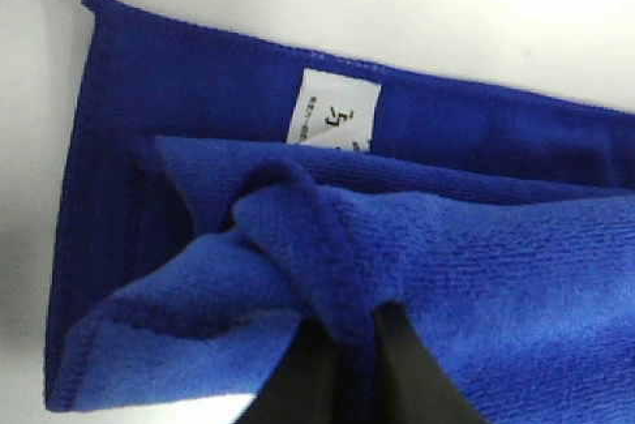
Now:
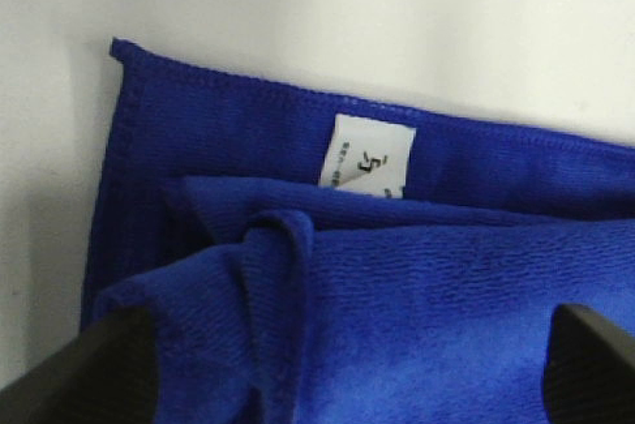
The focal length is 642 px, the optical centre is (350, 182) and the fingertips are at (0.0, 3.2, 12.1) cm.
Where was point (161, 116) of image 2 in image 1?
[131, 67]
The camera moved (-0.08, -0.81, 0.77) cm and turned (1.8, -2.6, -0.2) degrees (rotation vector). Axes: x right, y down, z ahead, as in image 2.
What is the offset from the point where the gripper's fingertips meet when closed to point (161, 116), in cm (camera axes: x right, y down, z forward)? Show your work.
Same point in image 1: (131, 67)
Lens distortion: small
Without the rotation = (131, 67) rotated by (-1.8, 2.6, 0.2) degrees = (164, 88)
Parallax in y = 88 - 116 = -28 px
Pixels from centre = 88 - 182 = -94 px
Depth = (focal length × move down - pixels from centre × move ahead) / parallax = (642 × (-0.81) - (-94) × 0.77) / (-28) = (-520.02 - (-72.38)) / (-28) = -447.64 / (-28) = 16.0 cm
Right of the camera = (x - centre x) × depth / focal length = (161 - 350) × 16.0 / 642 = -4.7 cm
Down from the camera = (y - centre y) × depth / focal length = (116 - 182) × 16.0 / 642 = -1.6 cm
From the fingertips = (right, down, depth) - fingertips = (-4.7, -1.6, 16.0) - (0.0, 3.2, 12.1) = (-4.7, -4.8, 3.9) cm
Between the fingers? no
